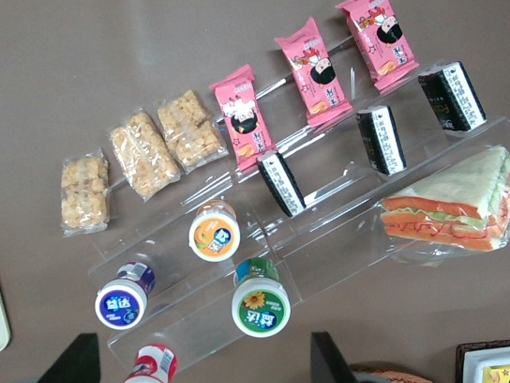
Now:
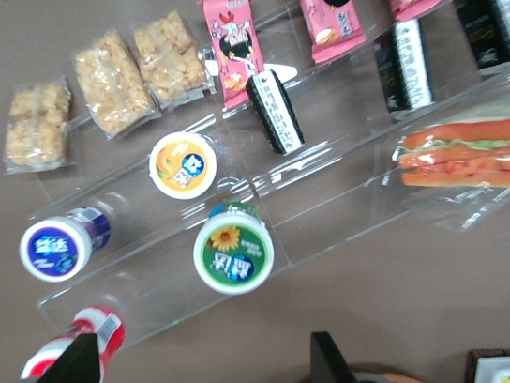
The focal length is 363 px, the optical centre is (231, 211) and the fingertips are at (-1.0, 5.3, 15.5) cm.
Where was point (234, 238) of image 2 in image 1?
[261, 300]
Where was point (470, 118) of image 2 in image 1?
[429, 194]
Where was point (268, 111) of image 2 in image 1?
[276, 185]
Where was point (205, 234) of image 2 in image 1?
[239, 298]
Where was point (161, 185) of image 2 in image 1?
[199, 253]
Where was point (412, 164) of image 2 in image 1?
[391, 221]
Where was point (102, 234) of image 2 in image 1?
[150, 283]
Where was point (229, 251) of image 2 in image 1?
[258, 309]
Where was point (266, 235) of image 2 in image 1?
[284, 294]
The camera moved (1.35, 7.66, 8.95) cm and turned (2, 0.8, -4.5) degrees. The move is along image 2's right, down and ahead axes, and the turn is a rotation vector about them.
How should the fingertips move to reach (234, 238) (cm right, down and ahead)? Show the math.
Match in image 1: (261, 300)
Lens distortion: small
Without the rotation = (261, 300) rotated by (-2, -0.8, 4.5) degrees = (249, 315)
Shift in y = 315 − 238 = 77 px
Pixels from centre = 315 − 211 = 104 px
Depth = (focal length × move down − pixels from centre × move ahead) ÷ shift = (363 × 7.66 − 104 × 8.95) ÷ 77 = (2780.58 − 930.8) ÷ 77 = 1849.78 ÷ 77 = 24.0 cm
Right of the camera = (x − centre x) × depth ÷ focal length = (234 − 231) × 24.0 ÷ 363 = 0.2 cm
Down from the camera = (y − centre y) × depth ÷ focal length = (238 − 211) × 24.0 ÷ 363 = 1.8 cm
Offset = (right, down, depth) − fingertips = (0.2, 1.8, 24.0) − (-1.0, 5.3, 15.5) = (1.2, -3.5, 8.5) cm
Would the fingertips close on that exact spot? no
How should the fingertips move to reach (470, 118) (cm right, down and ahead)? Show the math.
Match in image 1: (429, 194)
Lens distortion: small
Without the rotation = (429, 194) rotated by (-2, -0.8, 4.5) degrees = (423, 222)
Shift in y = 222 − 118 = 104 px
Pixels from centre = 222 − 211 = 11 px
Depth = (focal length × move down − pixels from centre × move ahead) ÷ shift = (363 × 7.66 − 11 × 8.95) ÷ 104 = (2780.58 − 98.45) ÷ 104 = 2682.13 ÷ 104 = 25.8 cm
Right of the camera ≈ 17.2 cm
Down from the camera ≈ -6.7 cm
Offset = (right, down, depth) − fingertips = (17.2, -6.7, 25.8) − (-1.0, 5.3, 15.5) = (18.2, -12.0, 10.3) cm
Would the fingertips close on that exact spot? no
